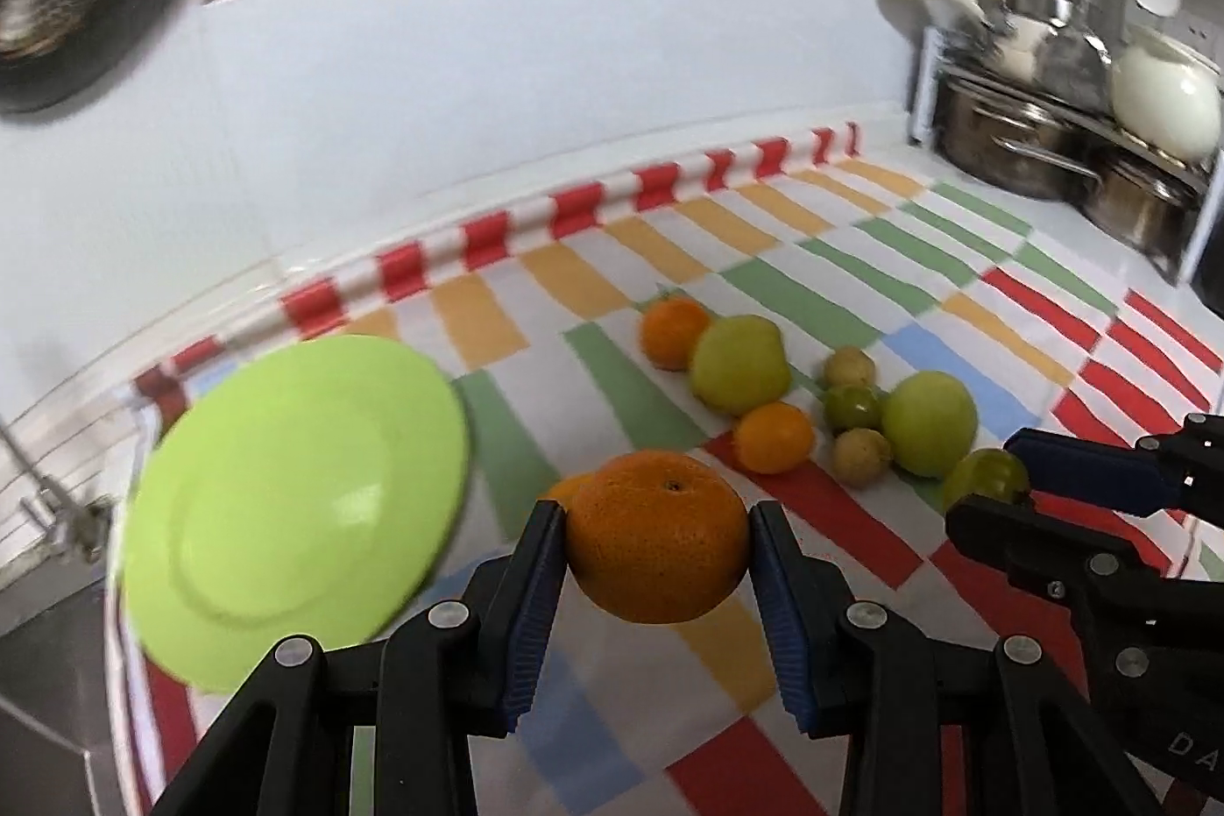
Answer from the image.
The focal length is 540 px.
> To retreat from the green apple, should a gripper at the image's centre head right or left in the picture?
Left.
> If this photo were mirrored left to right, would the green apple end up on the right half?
No.
